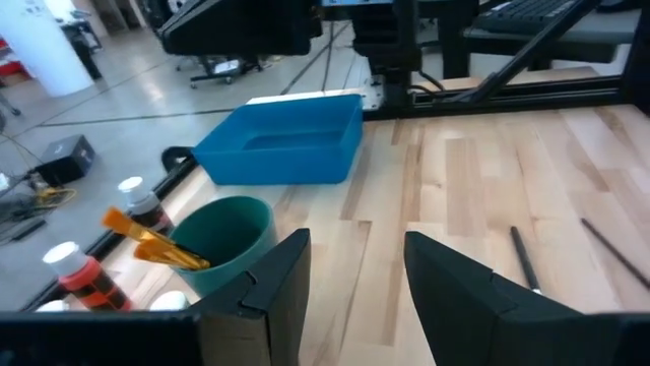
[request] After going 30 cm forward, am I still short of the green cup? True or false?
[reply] false
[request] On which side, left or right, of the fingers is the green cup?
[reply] left
